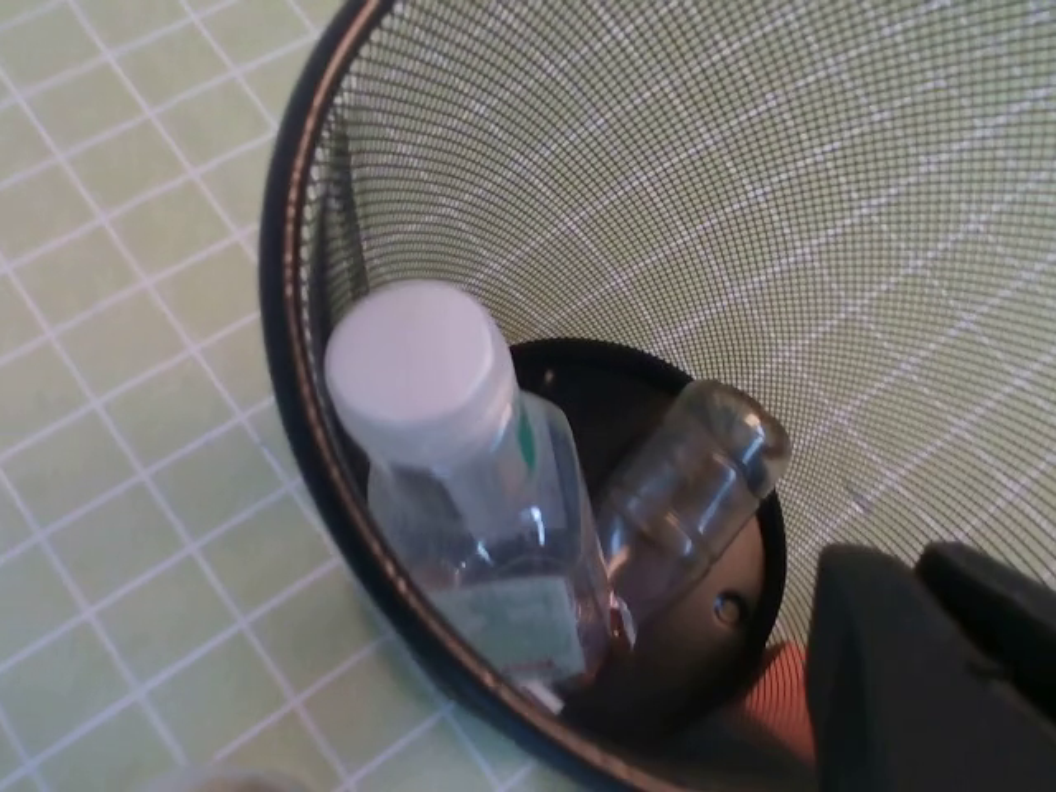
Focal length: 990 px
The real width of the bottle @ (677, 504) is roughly 5 cm.
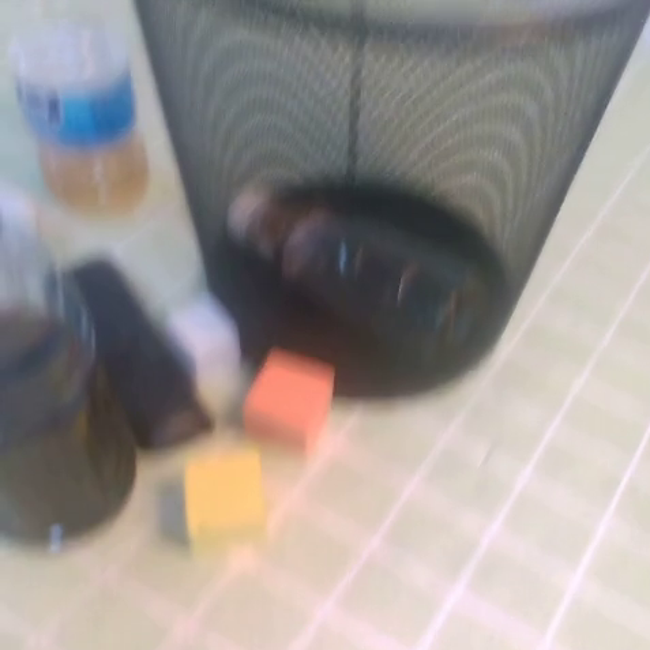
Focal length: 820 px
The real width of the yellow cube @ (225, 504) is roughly 3 cm.
